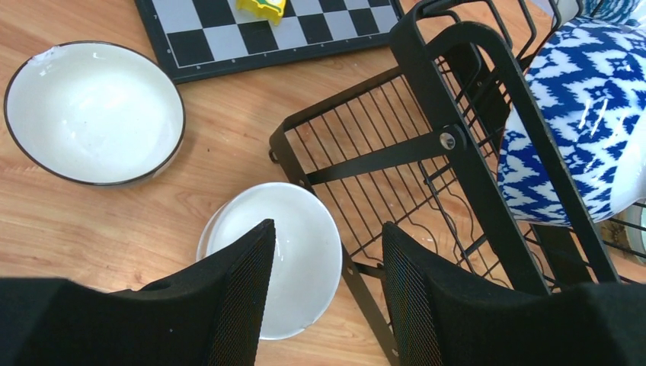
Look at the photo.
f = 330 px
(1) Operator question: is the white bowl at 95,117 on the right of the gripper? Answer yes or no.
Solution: No
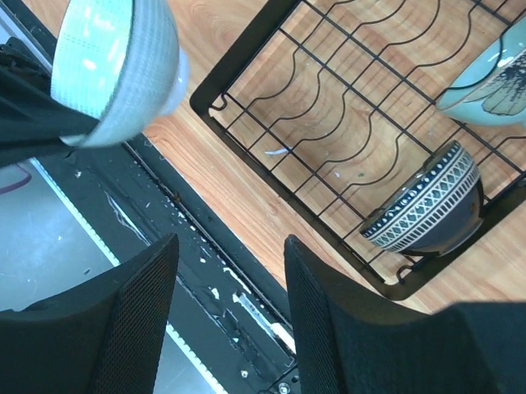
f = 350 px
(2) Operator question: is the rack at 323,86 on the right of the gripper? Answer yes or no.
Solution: Yes
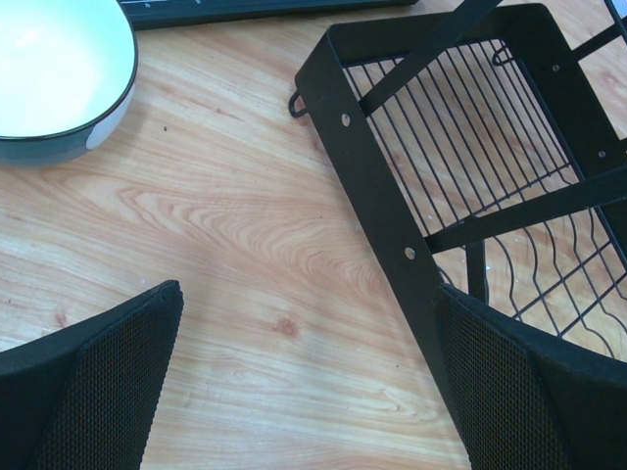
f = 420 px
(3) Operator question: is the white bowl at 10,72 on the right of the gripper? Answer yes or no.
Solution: No
